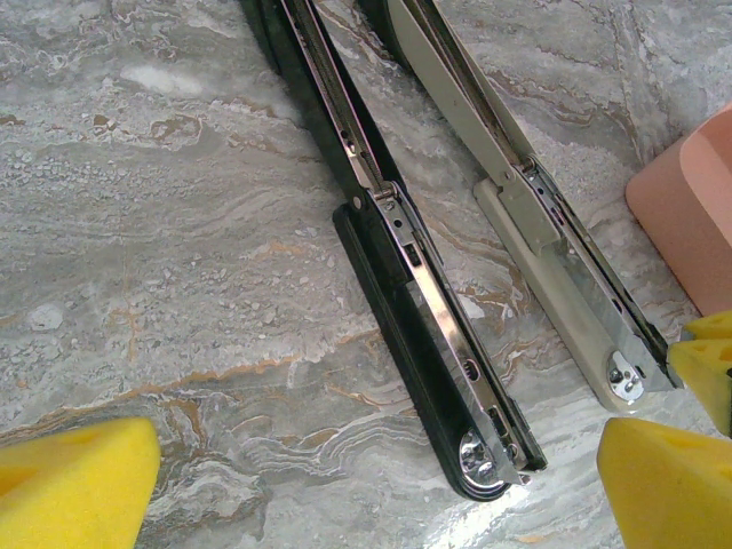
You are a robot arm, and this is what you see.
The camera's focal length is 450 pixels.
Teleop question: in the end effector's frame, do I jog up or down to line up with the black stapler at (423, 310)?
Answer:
Down.
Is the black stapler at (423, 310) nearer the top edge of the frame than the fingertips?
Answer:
Yes.
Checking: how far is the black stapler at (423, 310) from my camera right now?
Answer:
195 mm.
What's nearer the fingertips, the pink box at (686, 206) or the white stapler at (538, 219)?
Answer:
The white stapler.
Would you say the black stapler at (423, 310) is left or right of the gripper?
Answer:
Right.
